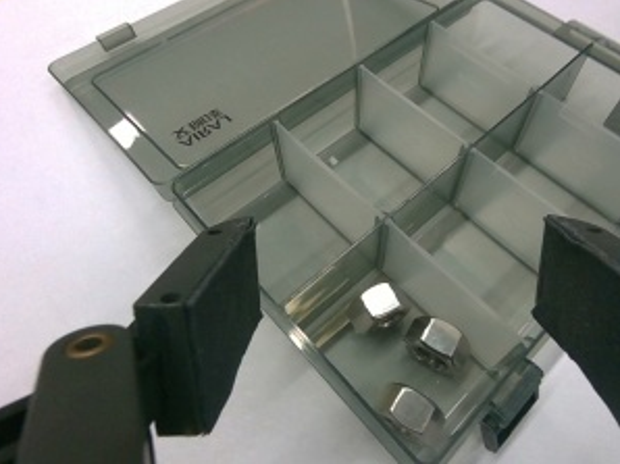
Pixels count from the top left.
What's the nut at (x=435, y=342)'s width?
[A] 5.0 centimeters [B] 2.3 centimeters
=> B
How far is the nut at (x=435, y=342) from where the picture was taken?
[A] 7.5 centimeters [B] 16.0 centimeters [C] 74.1 centimeters [D] 34.5 centimeters
=> B
